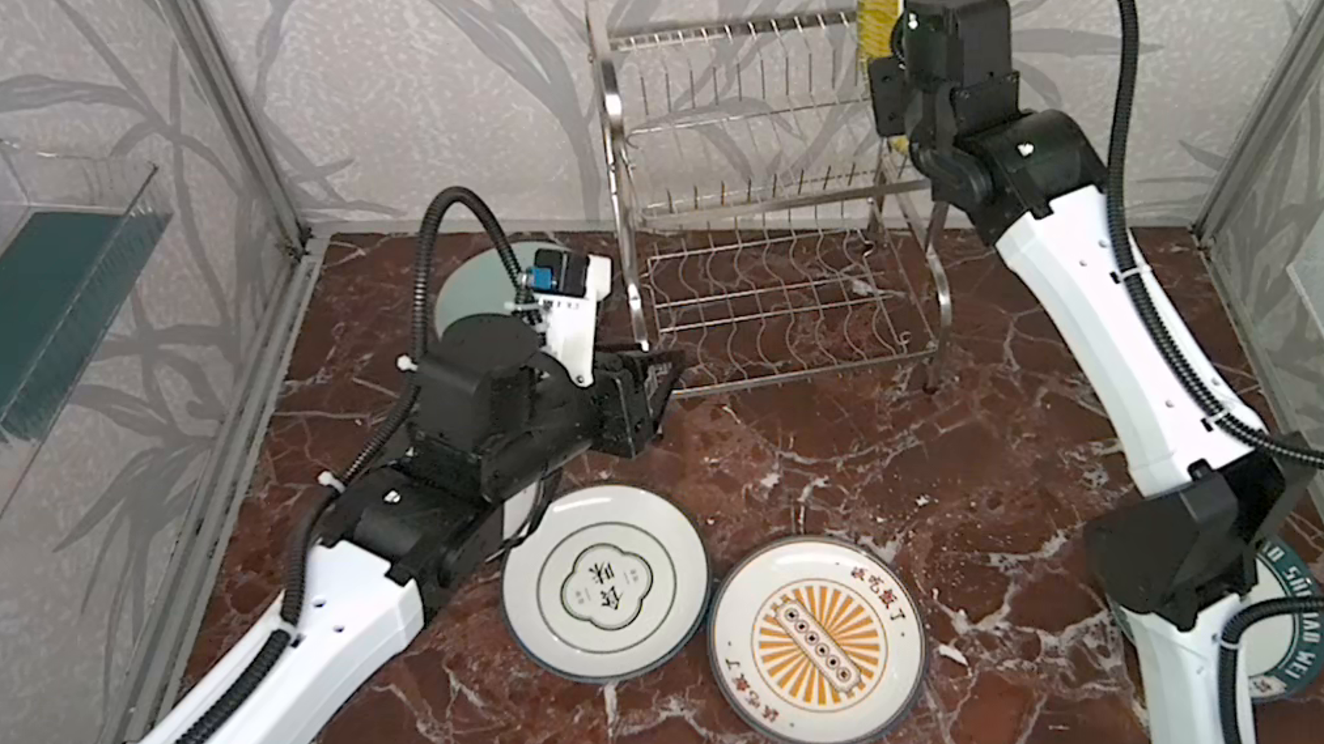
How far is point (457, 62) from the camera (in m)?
1.097
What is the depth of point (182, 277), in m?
1.047
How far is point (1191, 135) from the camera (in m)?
1.188
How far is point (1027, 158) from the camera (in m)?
0.590
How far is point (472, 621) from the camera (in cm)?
91.1
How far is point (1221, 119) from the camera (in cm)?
116.6
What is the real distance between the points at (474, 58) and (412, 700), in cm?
67.6
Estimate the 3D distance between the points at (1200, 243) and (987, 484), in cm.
51.1
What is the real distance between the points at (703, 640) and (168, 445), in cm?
60.2
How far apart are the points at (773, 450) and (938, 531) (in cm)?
18.8
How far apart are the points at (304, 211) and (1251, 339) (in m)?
1.204
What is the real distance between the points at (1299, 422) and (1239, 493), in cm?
63.4
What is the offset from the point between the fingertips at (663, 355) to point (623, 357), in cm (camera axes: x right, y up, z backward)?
-2.4, 0.2, 8.1
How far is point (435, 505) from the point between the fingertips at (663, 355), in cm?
24.7
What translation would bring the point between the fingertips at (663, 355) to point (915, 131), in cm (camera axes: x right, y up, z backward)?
17.6, 15.6, 10.0
